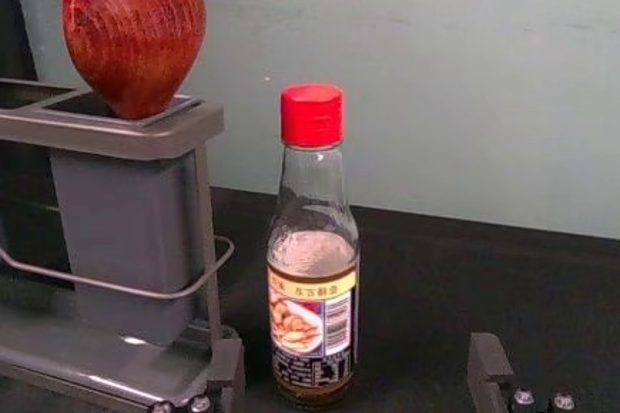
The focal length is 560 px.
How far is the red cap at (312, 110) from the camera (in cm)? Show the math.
True span ≈ 2.9 cm
Edge pixels: (312, 84), (312, 147)
Span in the image = 147 − 84 = 63 px
Depth = focal length × true span / span in the image = 560 × 2.9 / 63 = 25.8 cm
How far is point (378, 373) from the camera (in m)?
0.332
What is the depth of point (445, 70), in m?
0.781
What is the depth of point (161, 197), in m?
0.259
